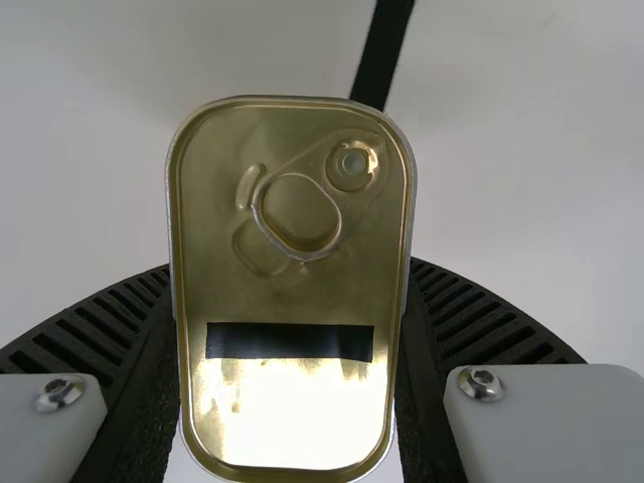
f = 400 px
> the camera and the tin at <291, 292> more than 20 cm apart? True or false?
false
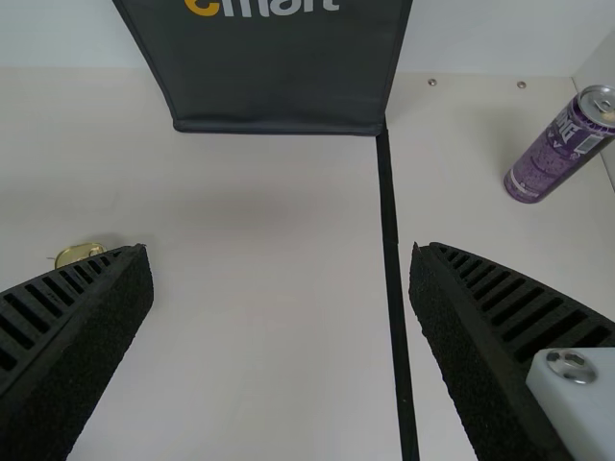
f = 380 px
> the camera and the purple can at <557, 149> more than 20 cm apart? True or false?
true
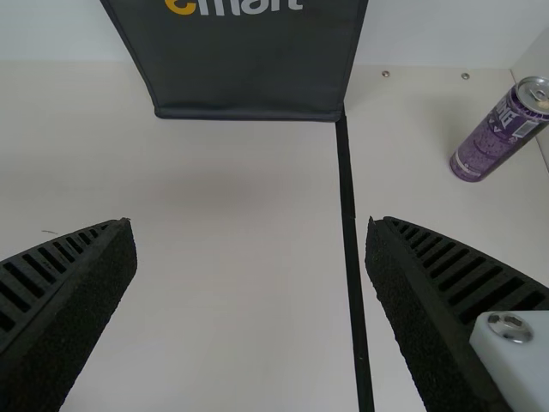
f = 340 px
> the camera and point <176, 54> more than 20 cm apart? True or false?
true
